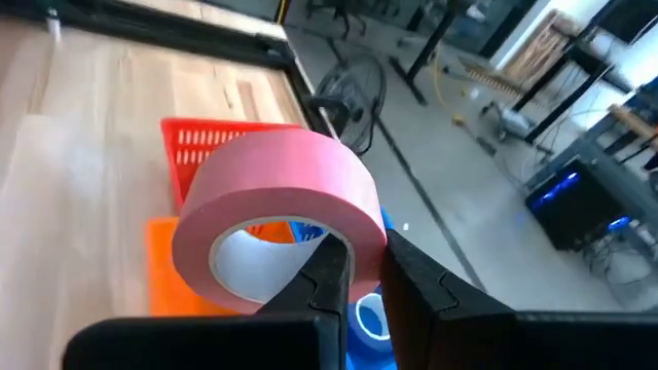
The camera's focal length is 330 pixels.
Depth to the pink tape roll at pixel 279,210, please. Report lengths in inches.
Approximately 3.3 inches.

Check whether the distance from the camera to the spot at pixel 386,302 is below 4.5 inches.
Yes.

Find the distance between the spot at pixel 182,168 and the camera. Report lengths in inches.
13.7 inches from the camera.

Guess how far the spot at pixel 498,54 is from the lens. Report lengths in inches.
176.4 inches or so.

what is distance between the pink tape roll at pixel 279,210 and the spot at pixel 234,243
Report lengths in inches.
That's roughly 1.5 inches.

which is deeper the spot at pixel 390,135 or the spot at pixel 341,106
The spot at pixel 390,135 lies farther out.

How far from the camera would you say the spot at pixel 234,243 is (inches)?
The camera is 4.5 inches from the spot at pixel 234,243.

